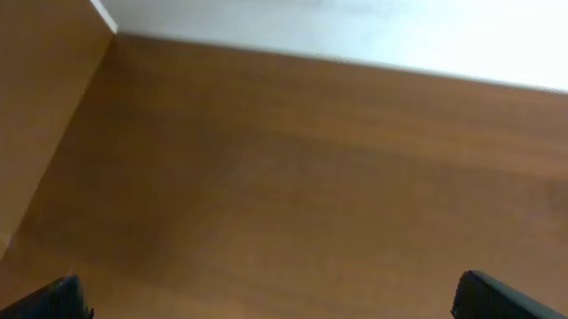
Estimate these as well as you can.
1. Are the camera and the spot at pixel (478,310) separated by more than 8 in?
no
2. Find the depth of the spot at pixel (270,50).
I'd estimate 69.4 cm.
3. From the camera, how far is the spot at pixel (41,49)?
Approximately 60.7 cm.
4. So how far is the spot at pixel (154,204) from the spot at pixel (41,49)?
Roughly 30.9 cm.
